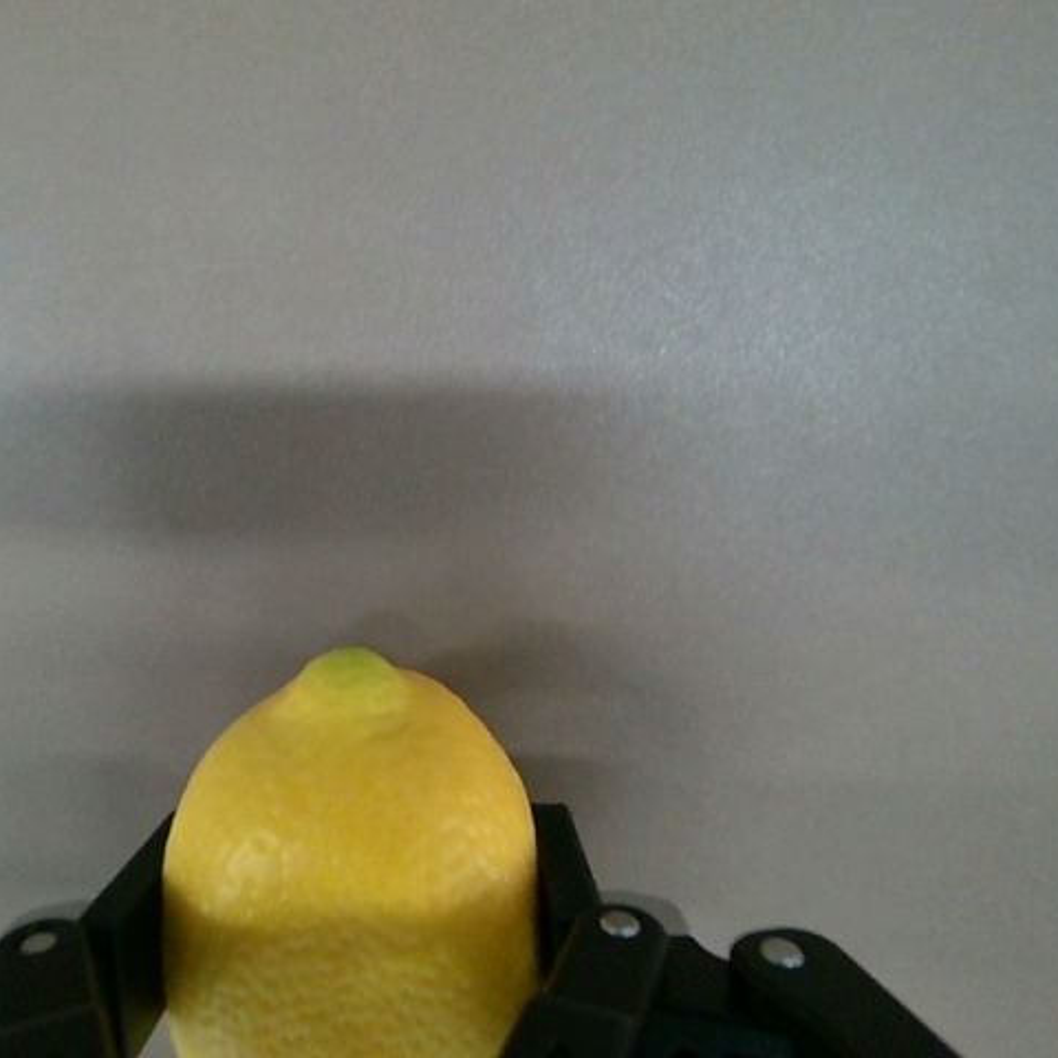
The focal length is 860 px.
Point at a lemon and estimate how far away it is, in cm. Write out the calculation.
Location: (351, 860)
Opposite edges: (166, 853), (534, 853)
Span in pixels = 534 - 166 = 368 px
True span ≈ 5.4 cm
Depth = focal length · true span / span in pixels = 860 · 5.4 / 368 = 12.6 cm
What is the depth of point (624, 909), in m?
0.12
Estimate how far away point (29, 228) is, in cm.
16.1
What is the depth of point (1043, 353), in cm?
14.4
